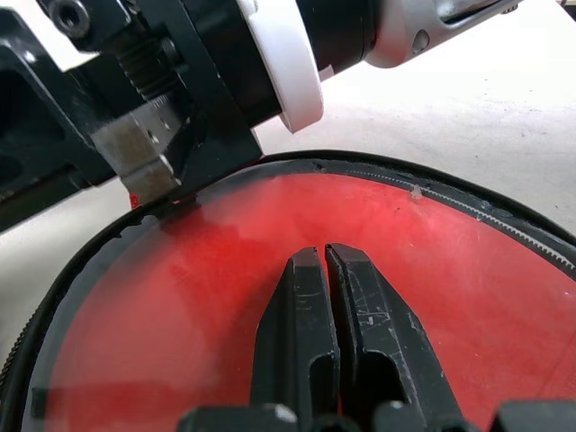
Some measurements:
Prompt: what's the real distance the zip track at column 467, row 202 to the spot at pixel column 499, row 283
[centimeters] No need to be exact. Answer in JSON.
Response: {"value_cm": 3}

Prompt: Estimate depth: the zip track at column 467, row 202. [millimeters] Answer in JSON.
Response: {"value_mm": 124}

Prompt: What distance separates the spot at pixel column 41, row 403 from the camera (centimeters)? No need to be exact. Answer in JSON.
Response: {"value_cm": 9}

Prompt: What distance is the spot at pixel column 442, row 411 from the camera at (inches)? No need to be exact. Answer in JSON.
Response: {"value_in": 2}

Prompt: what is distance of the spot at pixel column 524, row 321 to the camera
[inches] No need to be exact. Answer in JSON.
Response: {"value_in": 4}

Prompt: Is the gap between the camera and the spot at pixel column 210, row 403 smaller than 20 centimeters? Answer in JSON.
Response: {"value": true}

